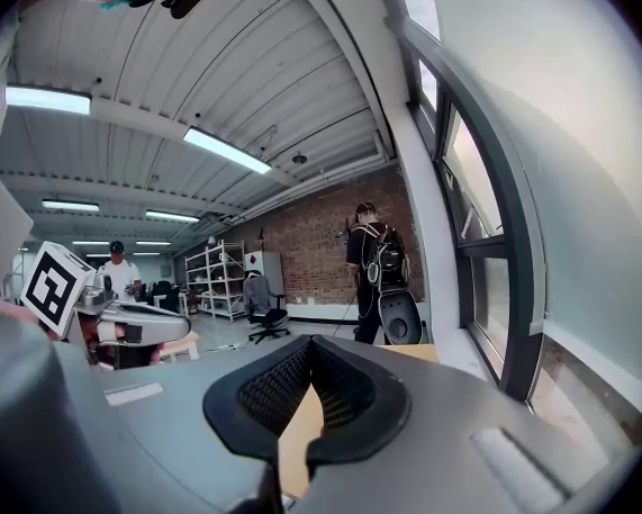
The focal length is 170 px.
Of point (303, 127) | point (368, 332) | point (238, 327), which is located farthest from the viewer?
point (238, 327)

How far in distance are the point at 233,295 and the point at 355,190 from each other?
3.697m

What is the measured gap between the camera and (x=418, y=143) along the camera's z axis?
1311 mm

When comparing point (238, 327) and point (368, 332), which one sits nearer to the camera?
point (368, 332)

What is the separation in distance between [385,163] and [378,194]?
504mm

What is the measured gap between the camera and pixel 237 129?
5.537ft

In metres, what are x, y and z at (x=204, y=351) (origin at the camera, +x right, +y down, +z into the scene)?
(-1.764, 1.461, 2.067)

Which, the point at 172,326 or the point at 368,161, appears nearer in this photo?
the point at 172,326

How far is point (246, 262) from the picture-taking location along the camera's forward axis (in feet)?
10.659

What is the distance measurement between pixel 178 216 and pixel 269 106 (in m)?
3.140

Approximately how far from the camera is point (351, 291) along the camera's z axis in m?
2.899

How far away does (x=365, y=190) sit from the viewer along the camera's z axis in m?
2.719

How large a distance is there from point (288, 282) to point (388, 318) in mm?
2656

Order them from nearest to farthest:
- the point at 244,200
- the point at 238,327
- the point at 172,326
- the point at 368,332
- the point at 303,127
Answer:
the point at 172,326
the point at 368,332
the point at 303,127
the point at 238,327
the point at 244,200

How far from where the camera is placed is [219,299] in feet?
15.117

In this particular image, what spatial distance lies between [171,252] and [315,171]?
6.041m

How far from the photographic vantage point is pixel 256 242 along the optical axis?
13.130ft

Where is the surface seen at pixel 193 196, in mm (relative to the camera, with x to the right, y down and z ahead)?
(-2782, -1335, 3039)

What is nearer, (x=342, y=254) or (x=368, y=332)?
(x=368, y=332)

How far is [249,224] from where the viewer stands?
4.142 meters

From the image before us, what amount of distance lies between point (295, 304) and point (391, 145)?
3397 mm

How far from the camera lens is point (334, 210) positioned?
9.879 feet

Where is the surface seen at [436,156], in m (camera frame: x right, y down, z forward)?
(0.985, -0.832, 1.153)
